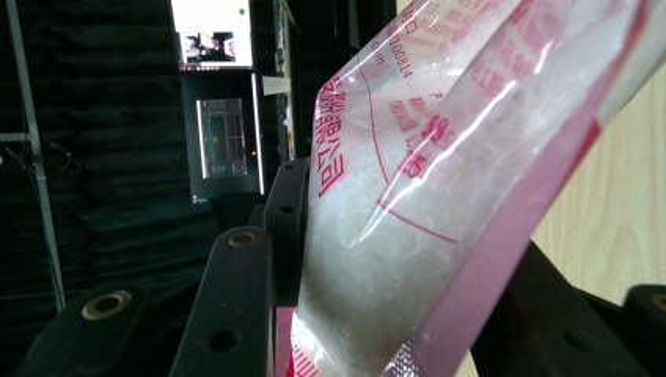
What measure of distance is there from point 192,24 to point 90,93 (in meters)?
0.72

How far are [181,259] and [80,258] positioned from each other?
0.54 meters

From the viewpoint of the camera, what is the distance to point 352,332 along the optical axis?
0.08 metres

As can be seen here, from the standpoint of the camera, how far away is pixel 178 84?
70.97 inches

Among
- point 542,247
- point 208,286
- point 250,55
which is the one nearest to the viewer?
point 208,286

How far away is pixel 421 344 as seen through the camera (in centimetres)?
6.4

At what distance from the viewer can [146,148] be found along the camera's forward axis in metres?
1.84

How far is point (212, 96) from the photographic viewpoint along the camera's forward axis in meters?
1.59

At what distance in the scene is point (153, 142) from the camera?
72.19 inches

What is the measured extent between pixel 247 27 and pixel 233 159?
24.08 inches

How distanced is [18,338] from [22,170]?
0.95 metres

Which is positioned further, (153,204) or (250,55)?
(153,204)

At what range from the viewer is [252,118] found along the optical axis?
1616 millimetres

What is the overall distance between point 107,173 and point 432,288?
216.1 cm

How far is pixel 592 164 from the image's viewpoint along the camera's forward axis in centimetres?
22.4

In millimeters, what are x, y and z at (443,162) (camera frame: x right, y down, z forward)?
(21, -5, 64)

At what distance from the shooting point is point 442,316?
0.203 ft

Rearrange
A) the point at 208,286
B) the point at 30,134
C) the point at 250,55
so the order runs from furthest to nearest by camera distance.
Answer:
the point at 30,134
the point at 250,55
the point at 208,286

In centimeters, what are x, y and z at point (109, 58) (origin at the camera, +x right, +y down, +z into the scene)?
(-115.6, -67.1, 175.5)

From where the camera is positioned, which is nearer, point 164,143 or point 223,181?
point 223,181

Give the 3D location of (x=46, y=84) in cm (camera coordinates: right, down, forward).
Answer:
(-147.1, -53.6, 174.0)

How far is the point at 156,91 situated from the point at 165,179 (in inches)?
18.58
